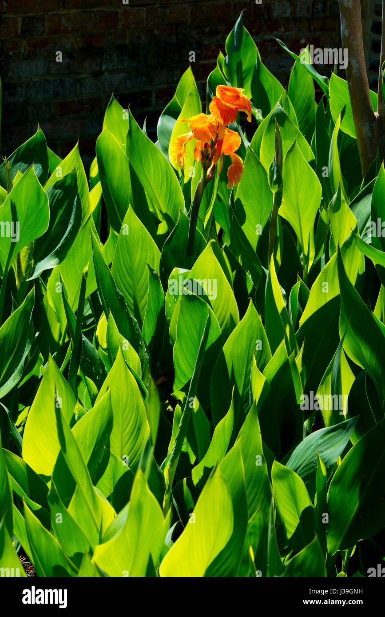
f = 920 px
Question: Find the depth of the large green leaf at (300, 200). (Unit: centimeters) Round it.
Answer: 237 centimeters.

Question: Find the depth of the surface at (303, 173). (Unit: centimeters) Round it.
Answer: 234 centimeters.

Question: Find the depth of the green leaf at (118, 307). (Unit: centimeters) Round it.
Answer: 209 centimeters.

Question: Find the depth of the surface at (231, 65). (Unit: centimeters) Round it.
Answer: 310 centimeters.

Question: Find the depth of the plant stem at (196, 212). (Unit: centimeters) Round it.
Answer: 221 centimeters.

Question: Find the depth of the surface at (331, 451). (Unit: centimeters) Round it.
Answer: 176 centimeters.

